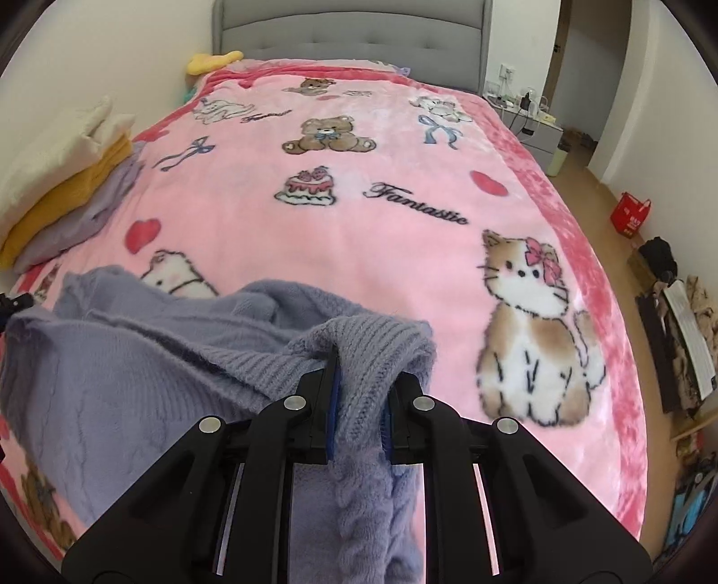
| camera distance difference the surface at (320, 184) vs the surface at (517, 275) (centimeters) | 10.2 |
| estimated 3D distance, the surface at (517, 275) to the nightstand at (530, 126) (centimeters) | 130.8 |
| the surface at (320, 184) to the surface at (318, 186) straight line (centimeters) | 0.7 |
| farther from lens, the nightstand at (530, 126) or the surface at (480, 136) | nightstand at (530, 126) |
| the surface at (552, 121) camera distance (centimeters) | 105.4 |
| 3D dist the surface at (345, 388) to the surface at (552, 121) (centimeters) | 172.1 |
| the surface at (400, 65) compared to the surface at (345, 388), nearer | surface at (345, 388) |
